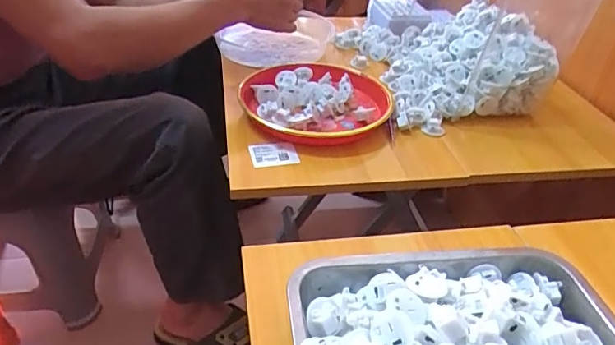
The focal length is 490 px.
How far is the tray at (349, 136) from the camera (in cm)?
71.2
